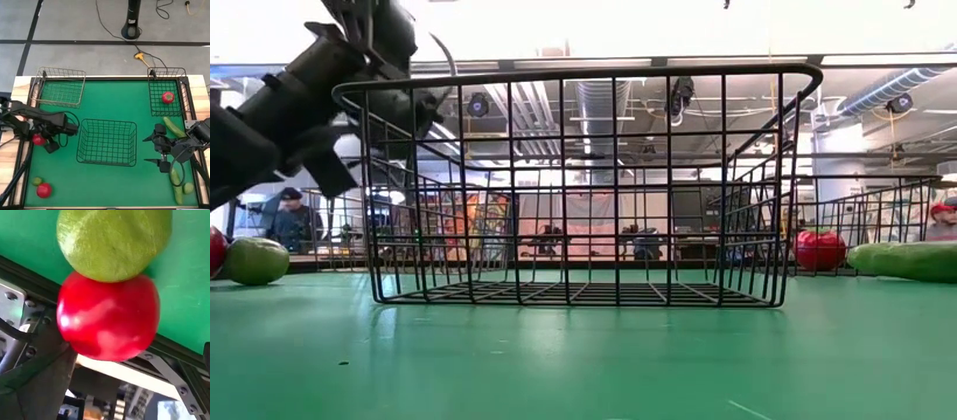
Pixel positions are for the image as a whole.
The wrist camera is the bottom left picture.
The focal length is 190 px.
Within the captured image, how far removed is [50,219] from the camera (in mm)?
122

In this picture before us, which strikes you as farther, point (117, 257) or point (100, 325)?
point (100, 325)

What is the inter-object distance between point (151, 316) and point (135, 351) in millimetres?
23

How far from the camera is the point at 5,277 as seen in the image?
0.506 ft

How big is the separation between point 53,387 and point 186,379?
15.8cm

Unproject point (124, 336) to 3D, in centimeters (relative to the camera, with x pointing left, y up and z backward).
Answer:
(-1.1, -1.2, -10.4)

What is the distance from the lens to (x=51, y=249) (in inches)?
5.56

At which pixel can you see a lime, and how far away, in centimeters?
(112, 242), 7.5 centimeters

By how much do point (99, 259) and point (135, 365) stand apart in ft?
0.627

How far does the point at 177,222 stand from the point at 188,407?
0.183 metres

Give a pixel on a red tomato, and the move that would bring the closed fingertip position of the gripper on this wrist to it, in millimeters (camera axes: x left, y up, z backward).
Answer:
(108, 318), offset (19, 19, 7)

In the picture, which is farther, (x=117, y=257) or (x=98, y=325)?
(x=98, y=325)

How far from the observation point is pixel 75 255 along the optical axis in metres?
0.081

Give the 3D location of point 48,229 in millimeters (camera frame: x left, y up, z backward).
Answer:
(36, 56, -128)

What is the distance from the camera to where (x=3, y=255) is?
0.520 feet

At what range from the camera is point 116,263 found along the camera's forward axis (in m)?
0.081

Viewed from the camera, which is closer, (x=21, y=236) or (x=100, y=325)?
(x=100, y=325)

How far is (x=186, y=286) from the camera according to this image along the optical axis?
13.8 cm

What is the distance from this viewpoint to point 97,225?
0.073 m
